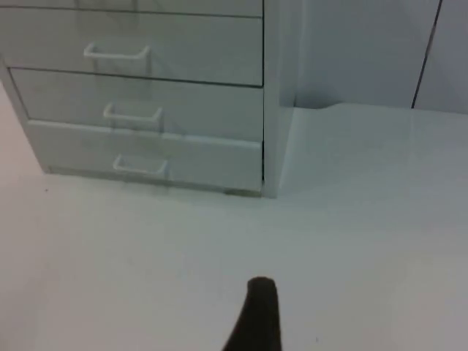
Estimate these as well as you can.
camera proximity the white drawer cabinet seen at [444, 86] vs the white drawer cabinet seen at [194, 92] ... the white drawer cabinet seen at [194, 92]
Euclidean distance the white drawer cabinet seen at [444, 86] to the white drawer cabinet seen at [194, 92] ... 42.8 cm
